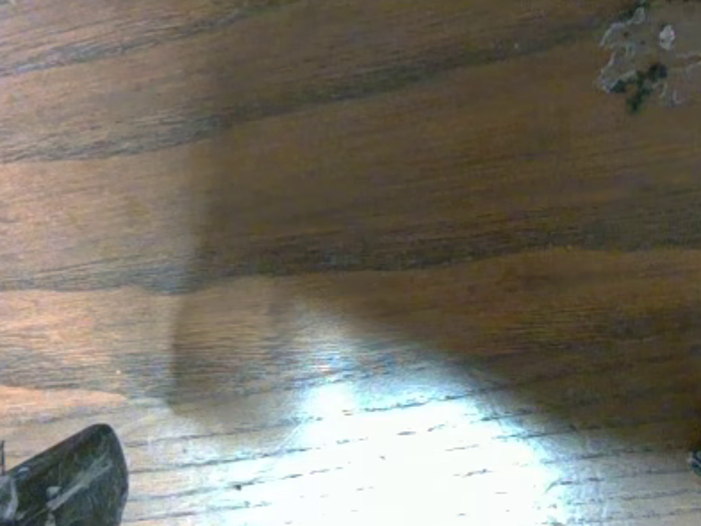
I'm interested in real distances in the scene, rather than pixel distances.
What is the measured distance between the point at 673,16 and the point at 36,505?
0.11 meters

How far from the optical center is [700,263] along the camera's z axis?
0.288ft

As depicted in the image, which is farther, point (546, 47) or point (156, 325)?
point (156, 325)

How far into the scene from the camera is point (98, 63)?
0.11 m

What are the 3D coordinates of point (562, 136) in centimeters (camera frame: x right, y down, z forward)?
(3.4, -2.0, 8.9)

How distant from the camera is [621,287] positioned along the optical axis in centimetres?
9.1

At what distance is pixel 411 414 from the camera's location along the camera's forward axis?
0.10 metres

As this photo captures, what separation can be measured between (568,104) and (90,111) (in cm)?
8.3

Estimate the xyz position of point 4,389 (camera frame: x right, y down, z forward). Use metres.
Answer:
(-0.071, 0.026, 0.125)

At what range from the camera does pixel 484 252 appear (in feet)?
0.32

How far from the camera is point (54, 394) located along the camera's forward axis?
0.401ft

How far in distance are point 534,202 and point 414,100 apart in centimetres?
2.6

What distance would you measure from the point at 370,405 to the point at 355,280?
24 mm

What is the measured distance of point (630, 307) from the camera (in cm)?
9.2

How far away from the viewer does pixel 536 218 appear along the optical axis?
0.09 metres

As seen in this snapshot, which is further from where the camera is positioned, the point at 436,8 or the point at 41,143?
the point at 41,143

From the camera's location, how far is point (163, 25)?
10.2 centimetres

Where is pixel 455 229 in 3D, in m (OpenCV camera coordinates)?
(0.018, -0.006, 0.096)

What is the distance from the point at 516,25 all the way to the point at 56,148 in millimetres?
85

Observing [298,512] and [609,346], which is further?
[298,512]

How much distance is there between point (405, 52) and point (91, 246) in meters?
0.07
